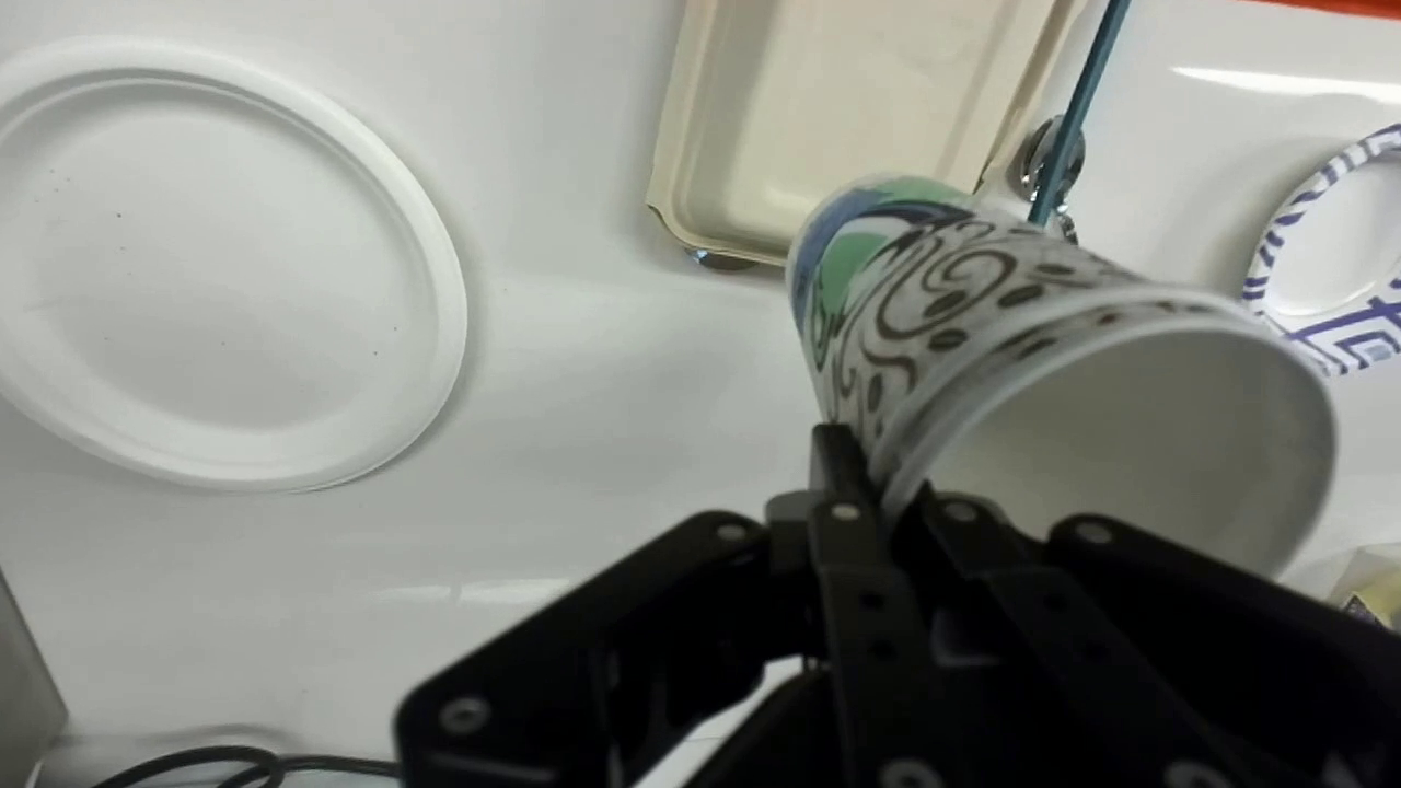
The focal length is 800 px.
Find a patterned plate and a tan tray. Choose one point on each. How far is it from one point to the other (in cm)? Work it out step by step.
Patterned plate: pixel (1335, 241), depth: about 45.7 cm
Tan tray: pixel (842, 97), depth: about 31.4 cm
Difference in the image plane: about 30.6 cm
Depth difference = 45.7 - 31.4 = 14.3 cm
Total distance = sqrt(difference in the image plane^2 + depth difference^2) = sqrt(30.6^2 + 14.3^2) = 33.8 cm
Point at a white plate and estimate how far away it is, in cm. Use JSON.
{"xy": [219, 273], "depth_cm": 38.6}
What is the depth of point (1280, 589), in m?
0.11
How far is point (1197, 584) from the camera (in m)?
0.11
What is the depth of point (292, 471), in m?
0.43
